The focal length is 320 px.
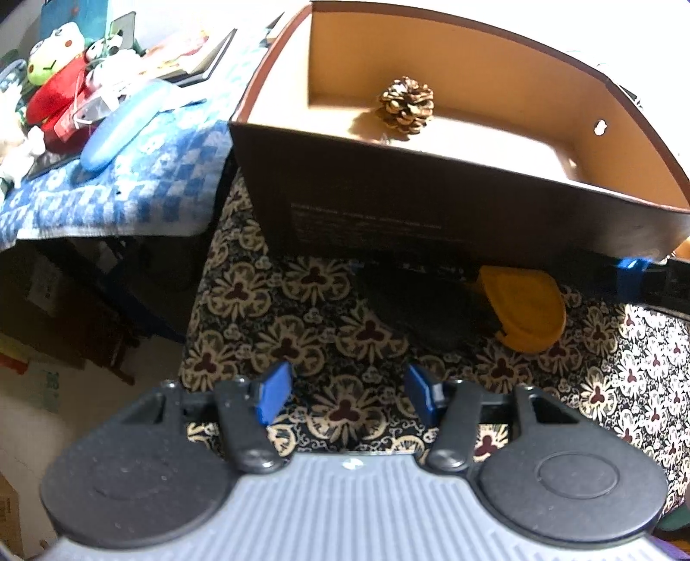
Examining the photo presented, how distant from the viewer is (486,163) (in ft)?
0.344

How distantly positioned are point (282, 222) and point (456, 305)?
4.50 inches

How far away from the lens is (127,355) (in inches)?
32.96

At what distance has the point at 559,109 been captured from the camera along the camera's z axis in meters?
0.258

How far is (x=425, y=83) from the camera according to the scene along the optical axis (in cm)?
26.3

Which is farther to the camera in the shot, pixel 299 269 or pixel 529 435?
pixel 299 269

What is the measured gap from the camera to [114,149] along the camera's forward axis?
25.5 centimetres

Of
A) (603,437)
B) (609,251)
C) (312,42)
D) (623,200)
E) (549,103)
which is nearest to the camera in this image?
(603,437)

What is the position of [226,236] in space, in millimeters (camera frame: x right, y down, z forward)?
(-92, -36, 214)

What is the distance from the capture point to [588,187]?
0.344 feet

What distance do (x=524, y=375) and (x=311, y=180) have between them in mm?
170

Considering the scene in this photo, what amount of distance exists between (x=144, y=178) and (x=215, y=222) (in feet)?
0.327

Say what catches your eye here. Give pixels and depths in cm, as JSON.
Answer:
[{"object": "floral tablecloth", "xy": [302, 311], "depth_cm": 19.2}, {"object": "blue checked cloth", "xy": [108, 190], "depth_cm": 24.6}, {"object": "pine cone", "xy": [406, 105], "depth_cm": 24.0}, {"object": "dark brown cardboard box", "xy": [453, 207], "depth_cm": 13.4}]

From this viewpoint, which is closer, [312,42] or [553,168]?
[312,42]

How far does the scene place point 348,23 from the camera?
20.8cm

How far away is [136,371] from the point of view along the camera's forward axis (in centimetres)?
82.2

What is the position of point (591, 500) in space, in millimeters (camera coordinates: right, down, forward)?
(48, 43, 40)

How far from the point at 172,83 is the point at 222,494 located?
1.527ft
